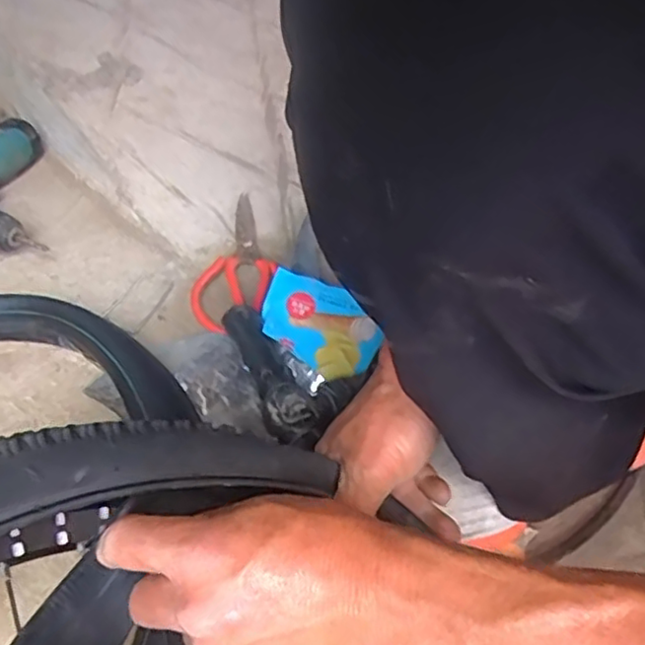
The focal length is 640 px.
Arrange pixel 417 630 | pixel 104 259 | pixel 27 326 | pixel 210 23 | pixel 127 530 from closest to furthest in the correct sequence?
pixel 417 630, pixel 127 530, pixel 27 326, pixel 104 259, pixel 210 23

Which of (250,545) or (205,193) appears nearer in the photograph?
(250,545)

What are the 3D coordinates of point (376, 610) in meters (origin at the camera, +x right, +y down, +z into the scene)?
(0.022, 0.116, 0.258)

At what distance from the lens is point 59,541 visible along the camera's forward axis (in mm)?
332

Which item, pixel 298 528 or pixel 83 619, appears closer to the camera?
pixel 298 528

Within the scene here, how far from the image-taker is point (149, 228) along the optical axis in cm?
70.3

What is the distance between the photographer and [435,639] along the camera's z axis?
0.246m

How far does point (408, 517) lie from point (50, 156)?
66.1 centimetres

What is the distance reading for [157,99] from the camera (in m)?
0.811

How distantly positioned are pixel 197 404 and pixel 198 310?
11.5cm

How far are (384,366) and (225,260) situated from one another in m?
0.319

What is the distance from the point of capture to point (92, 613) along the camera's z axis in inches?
12.24

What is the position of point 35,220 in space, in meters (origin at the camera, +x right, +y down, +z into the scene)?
(-0.320, -0.113, 0.715)

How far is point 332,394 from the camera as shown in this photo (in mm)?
520

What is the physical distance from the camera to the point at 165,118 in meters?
0.793

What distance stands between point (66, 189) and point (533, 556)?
2.100ft

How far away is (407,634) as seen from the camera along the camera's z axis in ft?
0.828

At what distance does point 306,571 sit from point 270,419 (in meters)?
0.238

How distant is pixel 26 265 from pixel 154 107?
0.273m

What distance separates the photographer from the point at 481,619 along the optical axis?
23.4 centimetres

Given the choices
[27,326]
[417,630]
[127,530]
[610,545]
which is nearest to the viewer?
[417,630]

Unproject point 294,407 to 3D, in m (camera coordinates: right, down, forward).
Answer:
(-0.022, 0.066, 0.497)

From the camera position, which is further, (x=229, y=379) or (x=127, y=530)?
(x=229, y=379)
